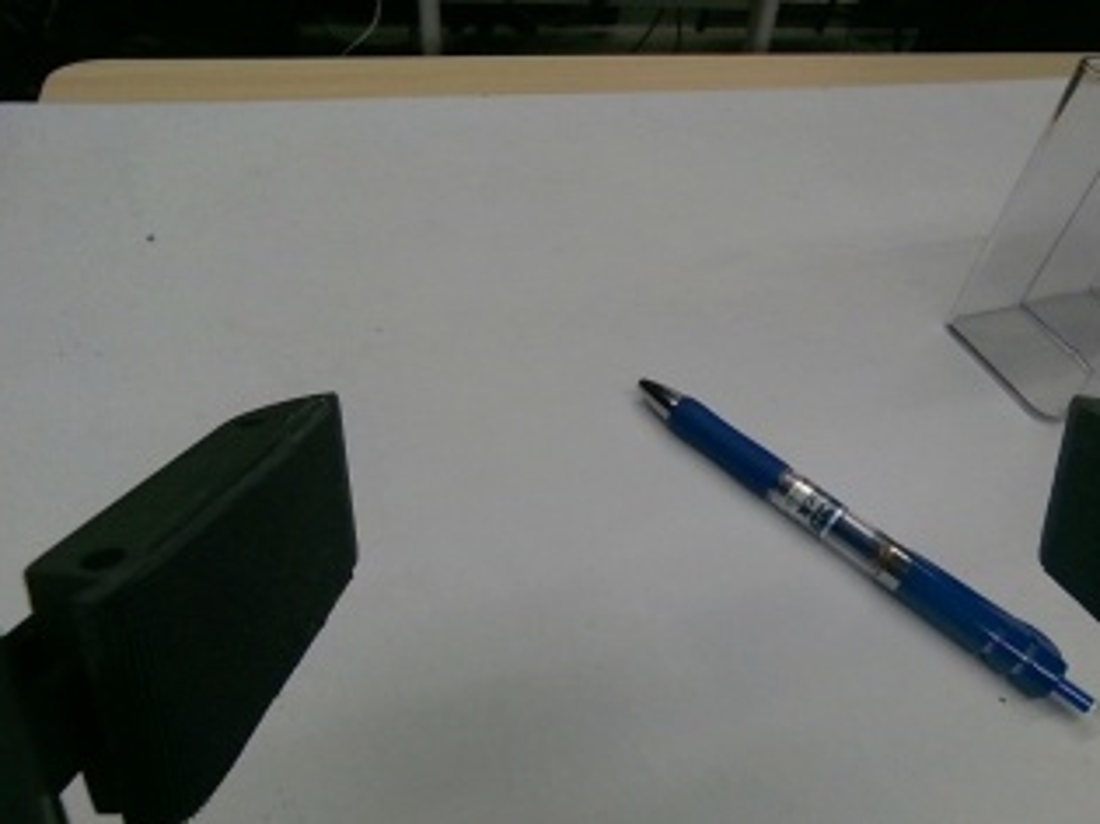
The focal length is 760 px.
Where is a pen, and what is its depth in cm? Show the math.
Position in the image: (1007, 640)
Edges: (655, 380), (1090, 707)
Size in the image = √((1090 - 655)² + (707 - 380)²) = 544 px
Physical size ≈ 14.8 cm
Distance = focal length · physical size / size in the image = 760 · 14.8 / 544 = 20.7 cm
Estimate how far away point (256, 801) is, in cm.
15.4
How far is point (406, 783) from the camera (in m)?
0.161
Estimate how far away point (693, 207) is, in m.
0.332
